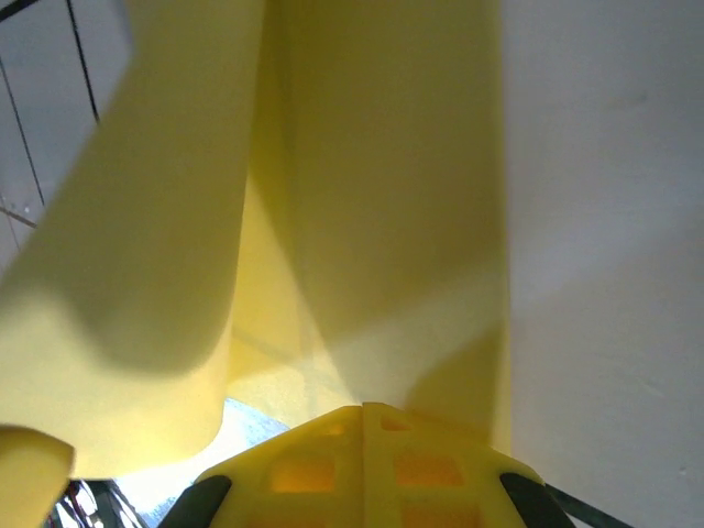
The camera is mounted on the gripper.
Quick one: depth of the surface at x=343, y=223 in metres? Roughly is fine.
0.08 m

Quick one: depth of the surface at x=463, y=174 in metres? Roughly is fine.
0.06 m

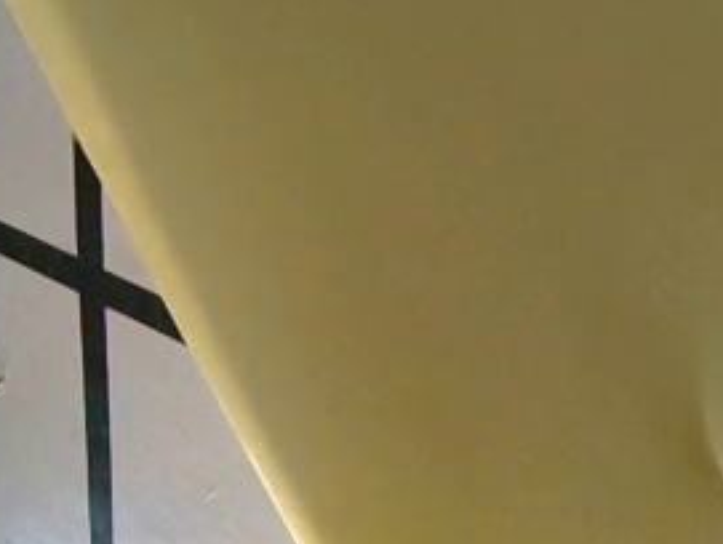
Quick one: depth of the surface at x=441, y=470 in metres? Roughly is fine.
0.08 m

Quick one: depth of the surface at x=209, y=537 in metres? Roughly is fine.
0.11 m

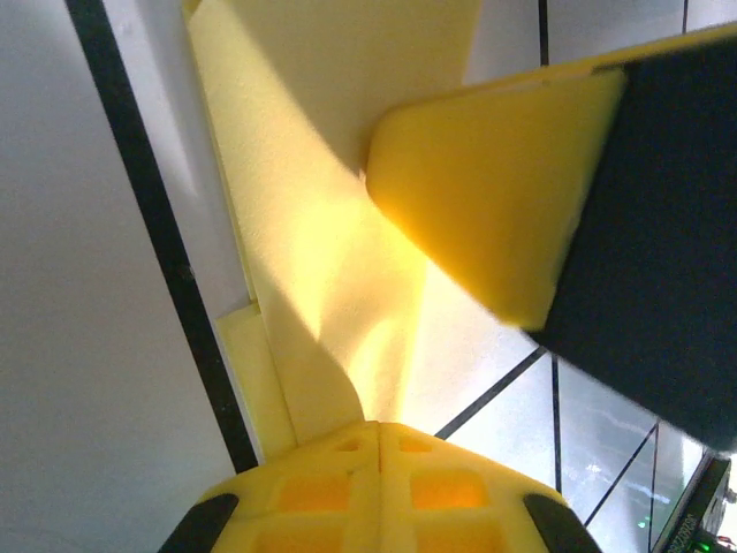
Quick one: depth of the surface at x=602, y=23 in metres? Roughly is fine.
0.13 m

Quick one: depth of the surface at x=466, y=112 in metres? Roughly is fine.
0.06 m

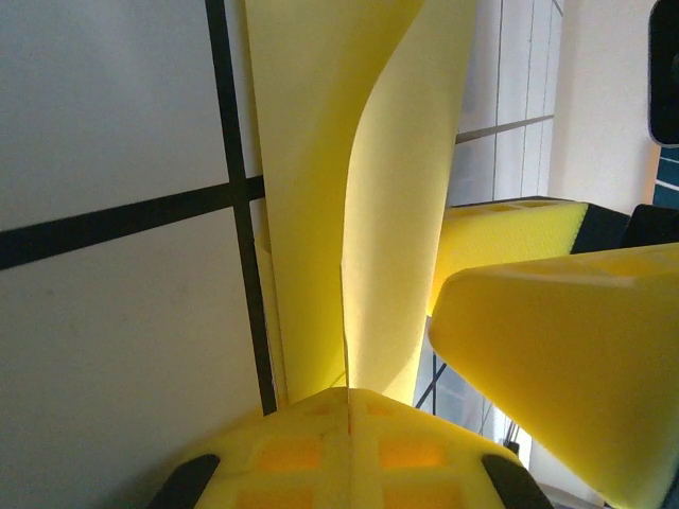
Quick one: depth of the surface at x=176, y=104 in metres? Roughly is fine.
0.06 m

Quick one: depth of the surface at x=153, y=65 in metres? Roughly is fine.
0.06 m

